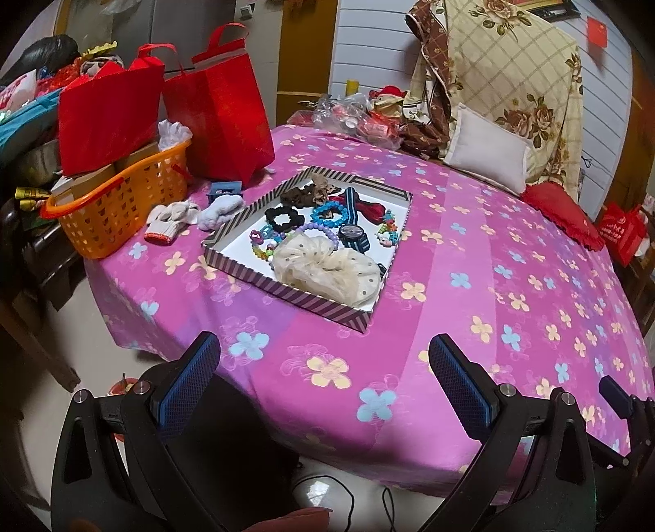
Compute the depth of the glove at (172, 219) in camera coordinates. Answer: ~342 millimetres
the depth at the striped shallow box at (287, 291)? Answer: ~267 millimetres
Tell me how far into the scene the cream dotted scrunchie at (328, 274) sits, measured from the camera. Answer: ~261 millimetres
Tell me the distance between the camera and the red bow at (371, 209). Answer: ~432 millimetres
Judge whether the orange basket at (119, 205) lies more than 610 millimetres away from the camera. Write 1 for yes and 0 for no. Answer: 0
